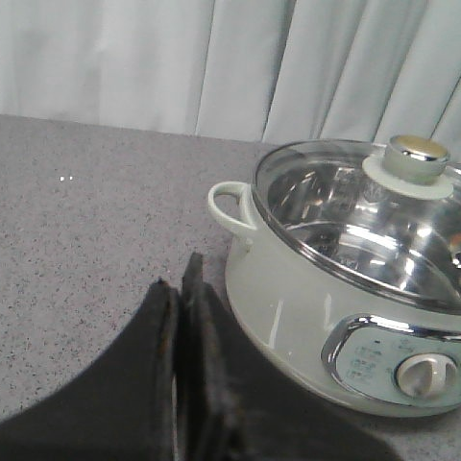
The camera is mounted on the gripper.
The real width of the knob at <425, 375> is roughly 3.9 cm.
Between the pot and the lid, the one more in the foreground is the pot.
